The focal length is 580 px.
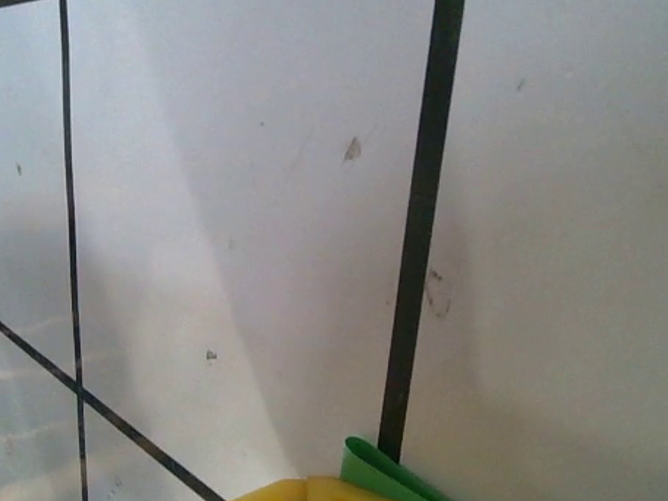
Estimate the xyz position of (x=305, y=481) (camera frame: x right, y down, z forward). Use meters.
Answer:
(-0.004, 0.035, 0.084)

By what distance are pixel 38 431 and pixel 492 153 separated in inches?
6.79

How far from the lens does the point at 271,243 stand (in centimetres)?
9.3

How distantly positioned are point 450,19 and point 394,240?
0.03 m

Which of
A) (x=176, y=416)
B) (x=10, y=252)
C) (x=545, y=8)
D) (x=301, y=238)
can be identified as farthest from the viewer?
(x=10, y=252)

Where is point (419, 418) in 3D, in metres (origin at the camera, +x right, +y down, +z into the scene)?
(0.011, 0.023, 0.077)

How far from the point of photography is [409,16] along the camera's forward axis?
0.236 ft

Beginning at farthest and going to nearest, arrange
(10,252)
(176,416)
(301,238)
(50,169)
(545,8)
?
(10,252), (50,169), (176,416), (301,238), (545,8)

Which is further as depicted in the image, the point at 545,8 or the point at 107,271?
the point at 107,271

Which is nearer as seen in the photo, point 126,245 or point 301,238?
point 301,238

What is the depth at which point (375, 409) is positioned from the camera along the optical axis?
0.269 ft

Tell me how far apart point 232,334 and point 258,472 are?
26mm

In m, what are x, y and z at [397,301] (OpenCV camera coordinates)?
(0.008, 0.007, 0.077)

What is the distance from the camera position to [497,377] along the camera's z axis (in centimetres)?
6.9

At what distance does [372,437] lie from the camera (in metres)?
0.08

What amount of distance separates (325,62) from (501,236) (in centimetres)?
3.4

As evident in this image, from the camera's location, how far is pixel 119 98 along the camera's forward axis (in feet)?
0.39

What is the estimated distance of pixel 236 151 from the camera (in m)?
0.10

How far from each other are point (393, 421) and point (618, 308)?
0.03m

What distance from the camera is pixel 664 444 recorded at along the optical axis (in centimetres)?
5.8

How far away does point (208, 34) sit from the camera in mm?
97

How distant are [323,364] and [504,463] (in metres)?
0.03

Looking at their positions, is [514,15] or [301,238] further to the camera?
[301,238]
